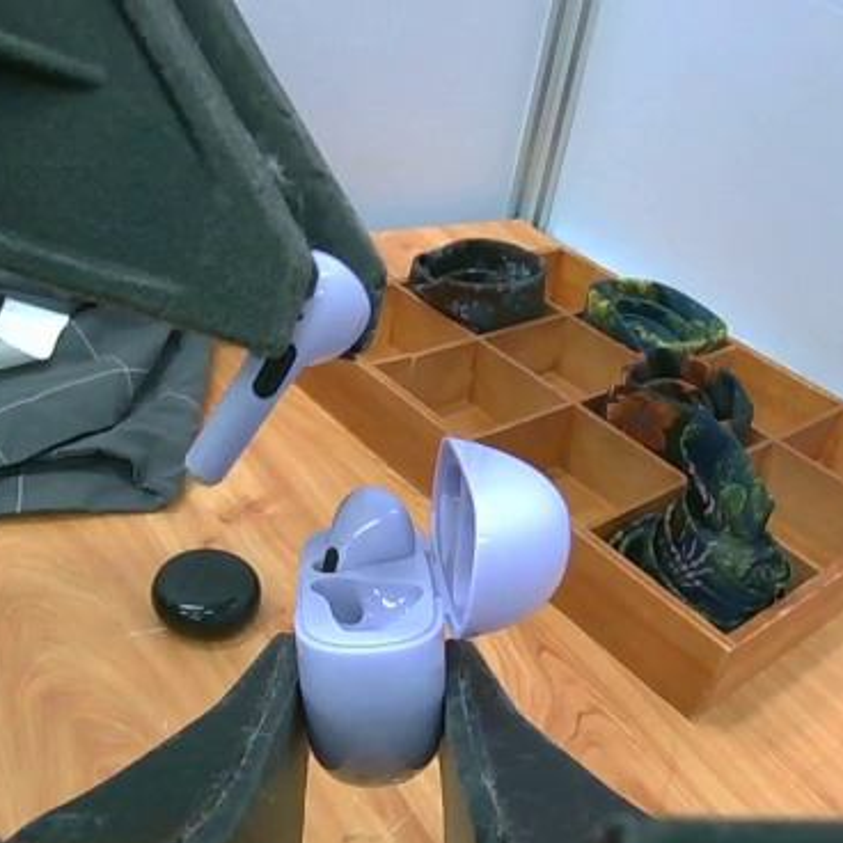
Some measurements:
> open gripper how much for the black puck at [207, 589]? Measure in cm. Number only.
5
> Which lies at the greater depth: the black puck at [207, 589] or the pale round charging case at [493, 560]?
black puck
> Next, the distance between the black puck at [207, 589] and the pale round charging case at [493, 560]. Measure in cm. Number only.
30
